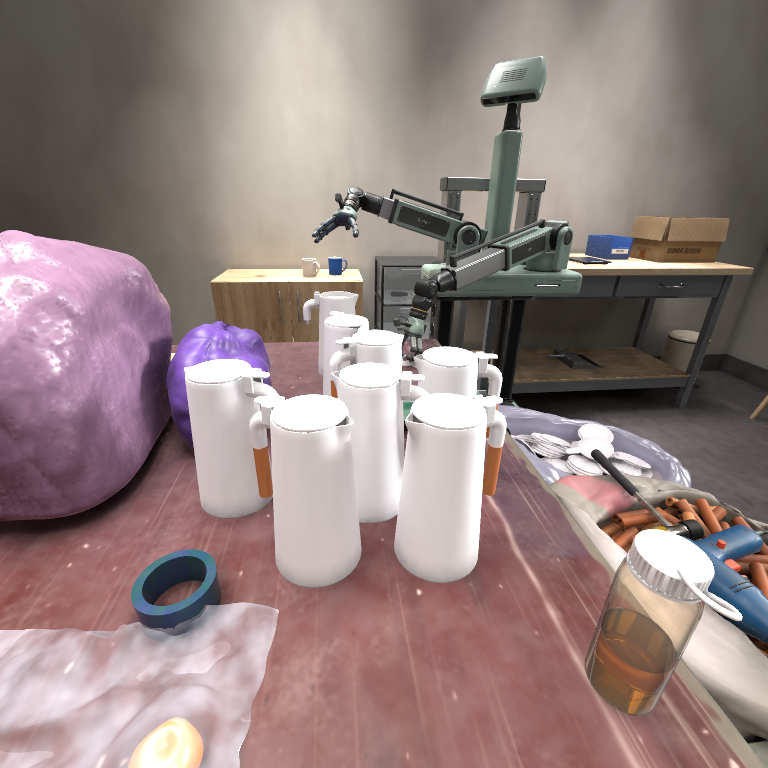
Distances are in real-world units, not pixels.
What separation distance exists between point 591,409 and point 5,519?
275.1 centimetres

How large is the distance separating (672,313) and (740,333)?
60.6 centimetres

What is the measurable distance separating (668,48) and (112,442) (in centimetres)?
331.1

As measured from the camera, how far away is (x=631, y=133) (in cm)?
245.7

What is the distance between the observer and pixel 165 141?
2.19 metres

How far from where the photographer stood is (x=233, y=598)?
55.3cm

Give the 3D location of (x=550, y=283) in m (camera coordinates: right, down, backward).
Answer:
(0.653, -0.394, -1.583)

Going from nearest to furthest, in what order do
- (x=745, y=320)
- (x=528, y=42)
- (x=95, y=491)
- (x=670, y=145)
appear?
(x=95, y=491) < (x=528, y=42) < (x=670, y=145) < (x=745, y=320)

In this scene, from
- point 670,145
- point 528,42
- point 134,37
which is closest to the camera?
point 134,37

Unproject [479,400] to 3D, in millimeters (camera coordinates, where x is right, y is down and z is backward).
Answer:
(133, 23, -561)

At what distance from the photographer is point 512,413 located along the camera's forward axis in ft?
4.39

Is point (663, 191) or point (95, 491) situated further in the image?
point (663, 191)

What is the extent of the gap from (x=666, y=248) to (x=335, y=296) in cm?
212.3

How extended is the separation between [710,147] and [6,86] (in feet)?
13.06

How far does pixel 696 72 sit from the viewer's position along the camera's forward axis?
2365mm

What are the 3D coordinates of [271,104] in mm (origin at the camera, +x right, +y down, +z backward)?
(-607, -1507, -2177)

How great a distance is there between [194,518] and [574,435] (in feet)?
3.79

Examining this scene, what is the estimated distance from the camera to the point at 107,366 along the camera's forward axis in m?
0.68

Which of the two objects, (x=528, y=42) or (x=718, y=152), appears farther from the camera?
(x=718, y=152)

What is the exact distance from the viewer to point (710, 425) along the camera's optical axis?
7.980 ft

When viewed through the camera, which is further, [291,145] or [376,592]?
[291,145]

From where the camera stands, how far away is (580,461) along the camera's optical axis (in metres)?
1.18

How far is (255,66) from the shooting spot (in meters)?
2.10
